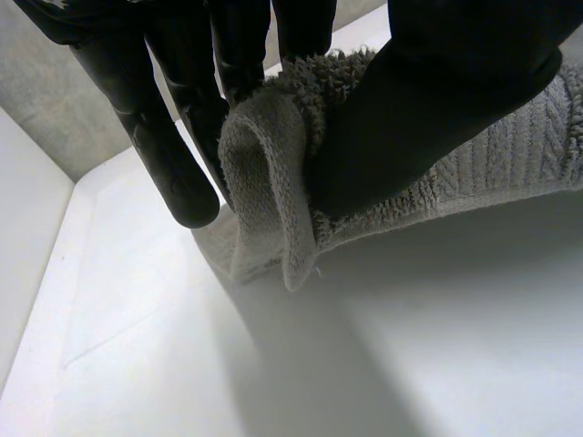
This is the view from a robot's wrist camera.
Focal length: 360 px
Depth-wise, of pixel (31, 44) and pixel (105, 130), the nearer is pixel (31, 44).
The camera sees pixel (36, 87) at a depth of 633 millimeters.
The distance between the lens and pixel (6, 106) is 630 millimeters.
The z-distance from the camera to pixel (15, 186) is 525 millimeters.
In camera coordinates, pixel (53, 143) has a depth of 684 millimeters.
